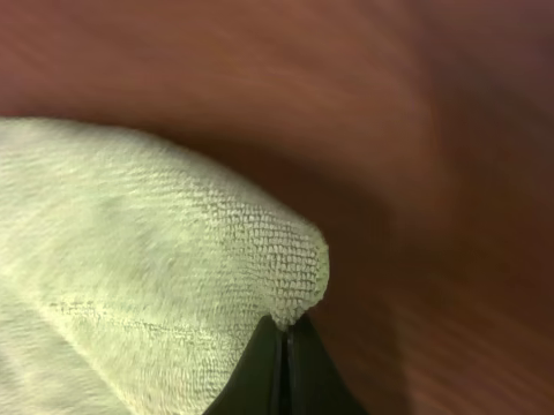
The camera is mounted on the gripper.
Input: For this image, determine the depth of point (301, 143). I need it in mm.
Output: Maybe 153 mm.
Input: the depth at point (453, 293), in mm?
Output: I'd estimate 153 mm.
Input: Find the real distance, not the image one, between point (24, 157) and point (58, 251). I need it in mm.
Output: Somewhere around 37 mm.
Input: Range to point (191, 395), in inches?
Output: 5.1 in, roughly.
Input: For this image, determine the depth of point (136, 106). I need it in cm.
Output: Looks like 14.8 cm.
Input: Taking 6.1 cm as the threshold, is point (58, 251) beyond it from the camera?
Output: yep
